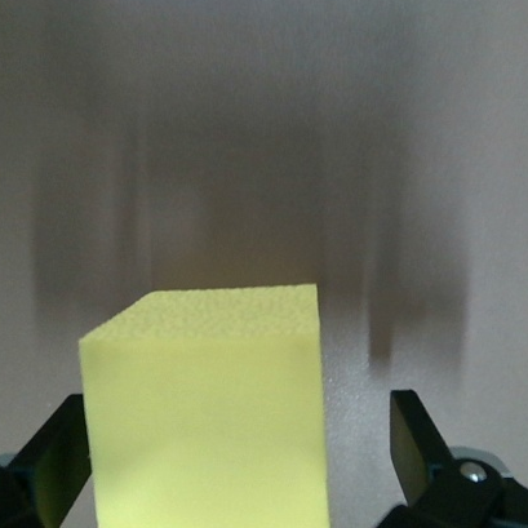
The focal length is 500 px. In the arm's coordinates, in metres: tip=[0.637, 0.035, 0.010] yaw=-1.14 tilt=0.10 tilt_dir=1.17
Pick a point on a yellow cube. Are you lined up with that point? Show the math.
Yellow cube: at (205, 407)
Where the gripper would land: (245, 402)
Offset right in the picture ≈ -0.003 m
Offset up in the picture ≈ 0.018 m
Picture right, in the arm's axes = (cos(yaw), sin(yaw)) = (cos(-1.14), sin(-1.14)) = (0.418, -0.909)
Picture up, in the arm's axes = (-sin(yaw), cos(yaw)) = (0.909, 0.418)
Move = offset right × picture right + offset up × picture up = -0.003 × (0.418, -0.909) + 0.018 × (0.909, 0.418) = (0.015, 0.010) m
Goal = tip + move = (0.637, 0.035) + (0.015, 0.010) = (0.652, 0.045) m
Length of the move = √(0.015² + 0.010²) = 0.018 m
Lined up (within 0.02 m)? 0.018 < 0.02, so yes
